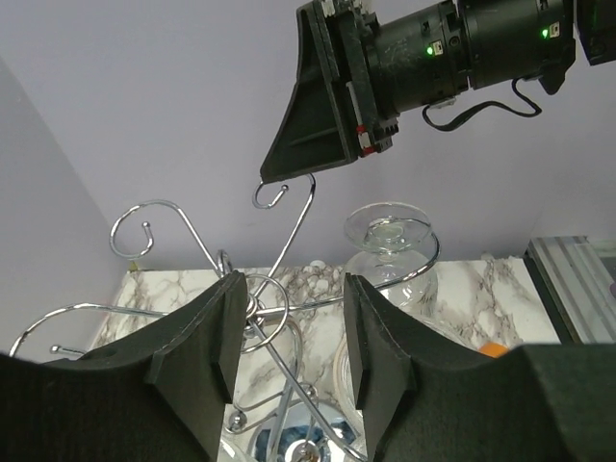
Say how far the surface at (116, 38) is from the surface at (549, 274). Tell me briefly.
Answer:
About 71.1 centimeters, straight-line.
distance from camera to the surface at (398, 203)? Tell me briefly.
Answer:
Estimated at 59.4 centimeters.
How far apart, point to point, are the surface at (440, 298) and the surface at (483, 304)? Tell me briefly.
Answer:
Looks like 6.5 centimeters.
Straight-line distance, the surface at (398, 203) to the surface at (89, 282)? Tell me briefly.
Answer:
Somewhere around 52.4 centimeters.
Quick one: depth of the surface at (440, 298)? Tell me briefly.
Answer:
Roughly 60.0 centimeters.
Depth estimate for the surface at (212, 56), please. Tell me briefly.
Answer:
I'd estimate 47.0 centimeters.
